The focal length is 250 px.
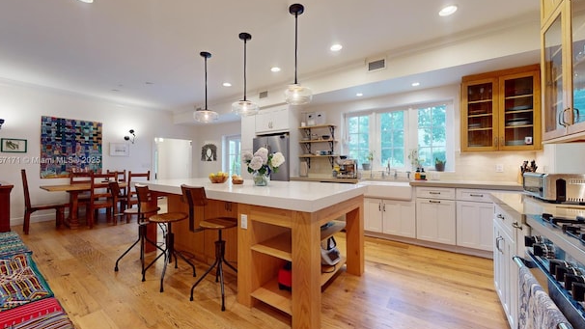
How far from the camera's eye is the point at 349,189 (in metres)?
2.23

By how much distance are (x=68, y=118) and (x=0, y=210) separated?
6.98ft

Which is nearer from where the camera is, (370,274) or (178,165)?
(370,274)

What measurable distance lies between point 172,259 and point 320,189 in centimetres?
205

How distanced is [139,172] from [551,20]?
735 centimetres

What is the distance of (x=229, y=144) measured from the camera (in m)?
7.11

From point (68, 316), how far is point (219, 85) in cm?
390

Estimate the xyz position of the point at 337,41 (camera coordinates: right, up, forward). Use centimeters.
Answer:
(55, 151, 301)

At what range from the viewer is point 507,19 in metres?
2.56

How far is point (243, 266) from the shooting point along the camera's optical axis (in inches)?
80.2

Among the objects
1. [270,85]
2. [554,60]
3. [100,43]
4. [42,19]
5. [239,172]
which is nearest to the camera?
[554,60]

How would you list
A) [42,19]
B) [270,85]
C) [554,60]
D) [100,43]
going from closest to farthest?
[554,60] → [42,19] → [100,43] → [270,85]

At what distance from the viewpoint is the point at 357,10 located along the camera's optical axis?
2.39m

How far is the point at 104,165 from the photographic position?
18.4 ft

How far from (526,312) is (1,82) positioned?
736cm

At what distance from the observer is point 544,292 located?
1.00 meters

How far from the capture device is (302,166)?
16.2 feet

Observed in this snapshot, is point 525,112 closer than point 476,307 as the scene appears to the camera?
No

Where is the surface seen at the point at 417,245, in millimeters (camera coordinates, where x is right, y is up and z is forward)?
(1742, -1131, 3506)

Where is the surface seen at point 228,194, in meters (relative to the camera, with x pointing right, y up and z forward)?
(-0.55, -0.25, 2.07)

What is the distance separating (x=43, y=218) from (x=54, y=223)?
41 centimetres

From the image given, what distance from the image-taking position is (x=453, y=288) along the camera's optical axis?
91.9 inches

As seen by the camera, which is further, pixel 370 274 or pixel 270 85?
pixel 270 85
